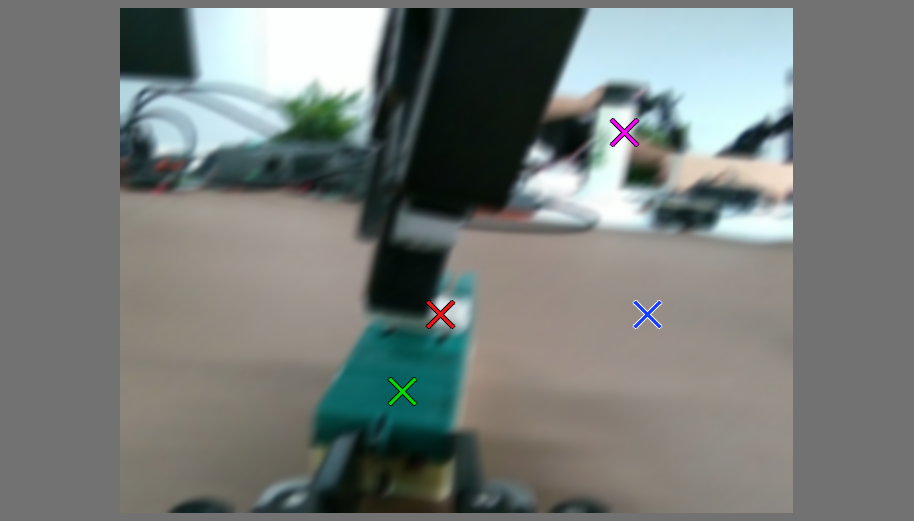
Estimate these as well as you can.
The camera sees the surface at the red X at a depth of 0.18 m.
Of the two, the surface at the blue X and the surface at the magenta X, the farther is the surface at the magenta X.
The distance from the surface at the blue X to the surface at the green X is 0.24 m.
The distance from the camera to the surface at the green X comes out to 0.17 m.
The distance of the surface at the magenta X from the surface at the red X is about 0.88 m.
